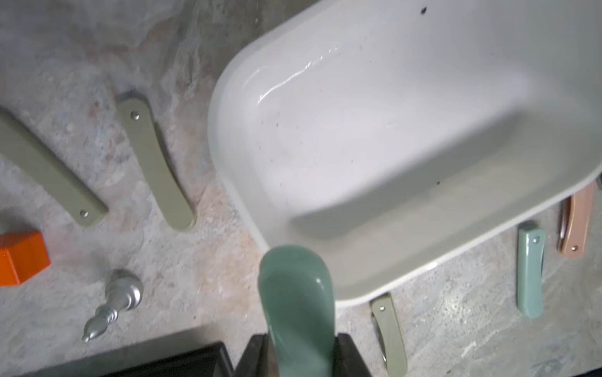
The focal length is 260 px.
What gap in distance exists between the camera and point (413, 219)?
0.226m

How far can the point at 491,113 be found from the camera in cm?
21.8

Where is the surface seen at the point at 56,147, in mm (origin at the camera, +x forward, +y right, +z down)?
(195, -184, -29)

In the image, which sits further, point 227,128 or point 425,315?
point 425,315

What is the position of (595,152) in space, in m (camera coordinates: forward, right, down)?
(0.183, 0.205, -0.023)

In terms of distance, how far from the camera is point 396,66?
201 millimetres

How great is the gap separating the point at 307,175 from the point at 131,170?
13.9cm

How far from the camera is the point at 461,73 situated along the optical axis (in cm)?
20.8

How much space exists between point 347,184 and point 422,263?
7.9cm

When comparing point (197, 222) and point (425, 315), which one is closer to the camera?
point (197, 222)

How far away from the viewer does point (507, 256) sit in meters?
0.258

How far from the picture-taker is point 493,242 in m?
0.252

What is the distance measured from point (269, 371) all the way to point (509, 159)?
24.6 cm

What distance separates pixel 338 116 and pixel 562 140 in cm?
17.7

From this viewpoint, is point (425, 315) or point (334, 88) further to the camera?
point (425, 315)

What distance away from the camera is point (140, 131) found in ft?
0.632

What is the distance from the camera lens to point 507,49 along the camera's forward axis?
20.7cm

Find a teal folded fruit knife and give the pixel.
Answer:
[296, 291]
